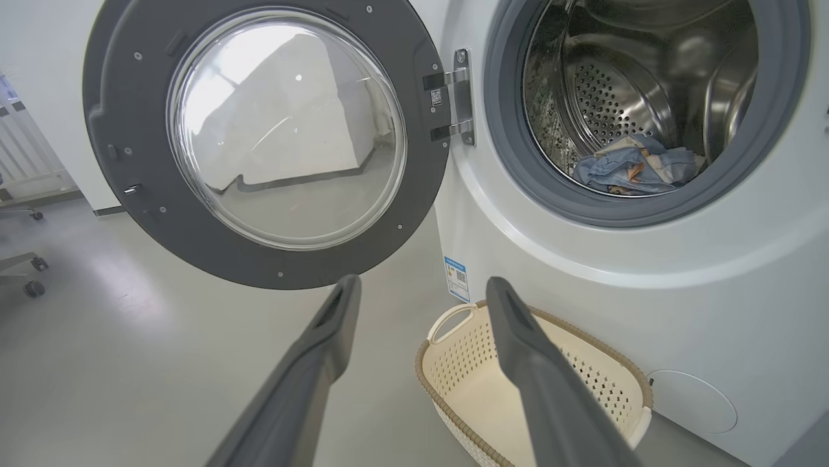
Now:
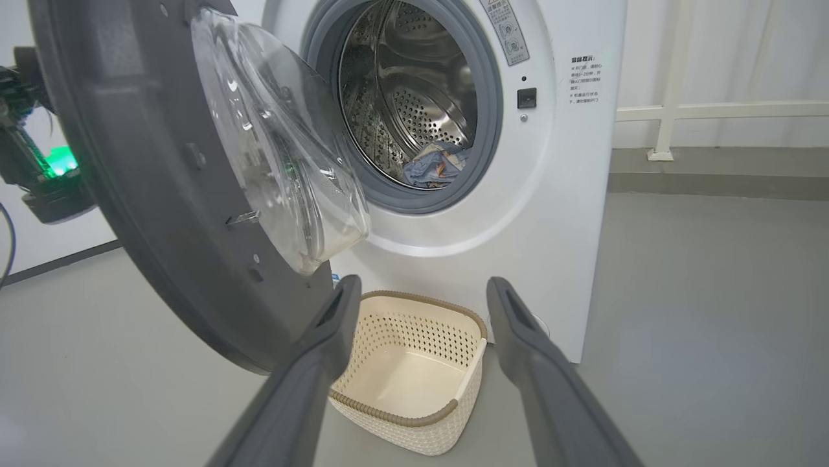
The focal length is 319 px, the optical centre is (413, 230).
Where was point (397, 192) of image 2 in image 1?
[565, 190]
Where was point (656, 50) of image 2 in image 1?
out of view
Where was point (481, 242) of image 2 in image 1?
[684, 284]
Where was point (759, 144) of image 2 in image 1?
out of view
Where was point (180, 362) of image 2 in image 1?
[304, 308]
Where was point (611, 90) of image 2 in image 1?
out of view
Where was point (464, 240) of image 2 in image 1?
[654, 274]
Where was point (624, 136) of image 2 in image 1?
out of view
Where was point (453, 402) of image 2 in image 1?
out of view
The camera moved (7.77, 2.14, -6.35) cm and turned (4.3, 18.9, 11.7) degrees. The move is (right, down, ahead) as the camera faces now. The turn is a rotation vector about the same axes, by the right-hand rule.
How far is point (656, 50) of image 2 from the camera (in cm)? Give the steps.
Match in image 1: out of view, so can't triangulate
Depth by eye ~ 82.8 cm
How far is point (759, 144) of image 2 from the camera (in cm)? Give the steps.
Match in image 1: out of view, so can't triangulate
Depth by eye ~ 88.9 cm
